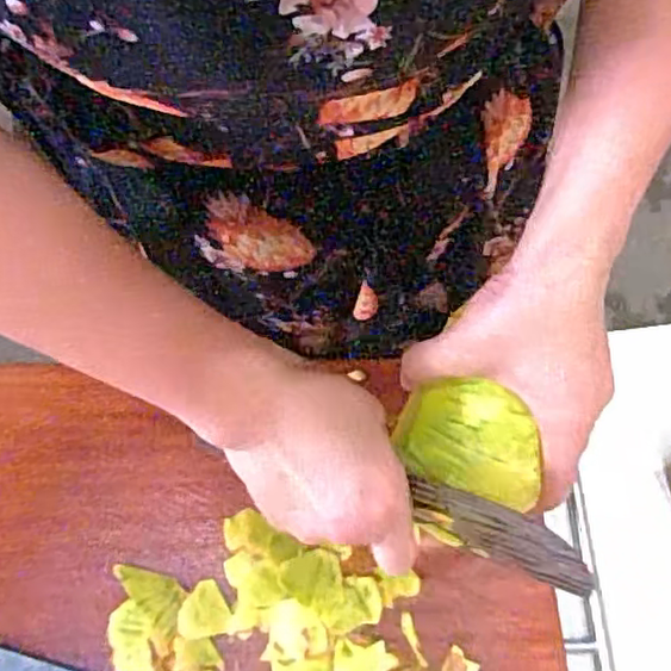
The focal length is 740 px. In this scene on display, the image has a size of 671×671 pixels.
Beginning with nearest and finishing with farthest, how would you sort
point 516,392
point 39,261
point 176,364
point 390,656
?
point 39,261
point 176,364
point 516,392
point 390,656

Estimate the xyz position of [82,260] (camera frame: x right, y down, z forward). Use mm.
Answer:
(-115, -34, 327)

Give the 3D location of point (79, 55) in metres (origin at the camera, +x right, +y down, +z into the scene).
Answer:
(-0.073, -0.079, 0.198)

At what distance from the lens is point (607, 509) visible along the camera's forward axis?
607mm

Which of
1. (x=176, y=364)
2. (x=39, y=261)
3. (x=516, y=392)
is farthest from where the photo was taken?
(x=516, y=392)

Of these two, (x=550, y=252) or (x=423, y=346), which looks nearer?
(x=550, y=252)

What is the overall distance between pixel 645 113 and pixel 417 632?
1.075ft

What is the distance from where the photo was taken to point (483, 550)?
1.387 ft

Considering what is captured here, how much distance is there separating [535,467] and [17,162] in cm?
30.1

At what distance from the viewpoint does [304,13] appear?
193 mm

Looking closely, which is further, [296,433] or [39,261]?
[296,433]

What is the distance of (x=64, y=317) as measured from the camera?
32.7 centimetres

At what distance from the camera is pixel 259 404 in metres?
0.363

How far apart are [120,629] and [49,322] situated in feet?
0.763

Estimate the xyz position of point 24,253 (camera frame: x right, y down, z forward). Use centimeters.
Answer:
(-13.5, -3.6, 31.1)

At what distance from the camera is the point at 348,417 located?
375mm

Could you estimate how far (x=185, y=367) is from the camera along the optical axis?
353mm

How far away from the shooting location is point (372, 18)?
19.6cm

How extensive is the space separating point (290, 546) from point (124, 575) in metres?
0.105

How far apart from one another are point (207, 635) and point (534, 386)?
24.8 centimetres

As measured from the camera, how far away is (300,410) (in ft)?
1.208

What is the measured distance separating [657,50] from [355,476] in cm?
24.0

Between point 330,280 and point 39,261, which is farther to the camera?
point 330,280
